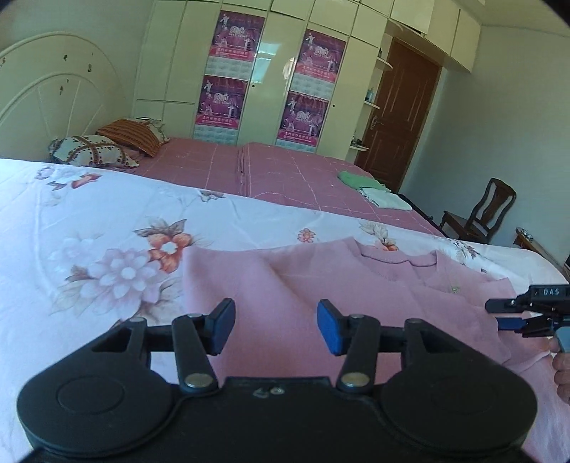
Judging by eye, the floral white bedsheet at x=71, y=221 is 9.1 inches from the camera.
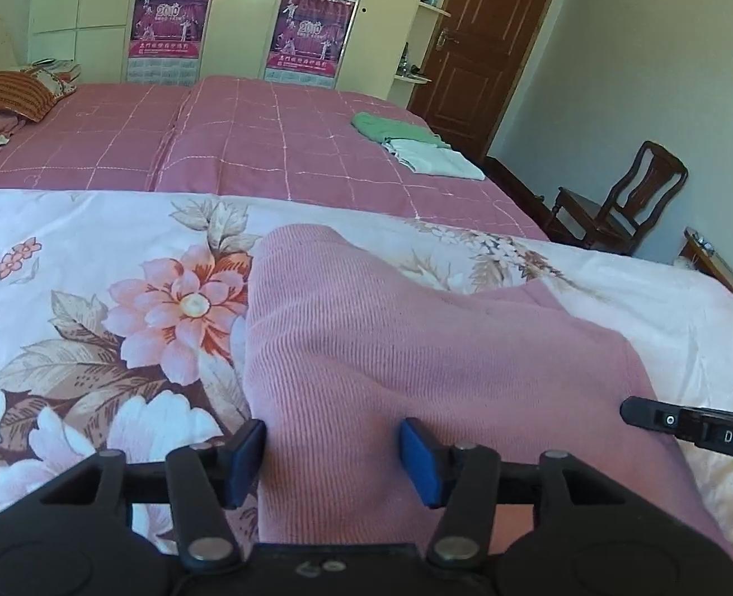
Judging by eye, point x=12, y=150 is 31.1 inches from the camera.
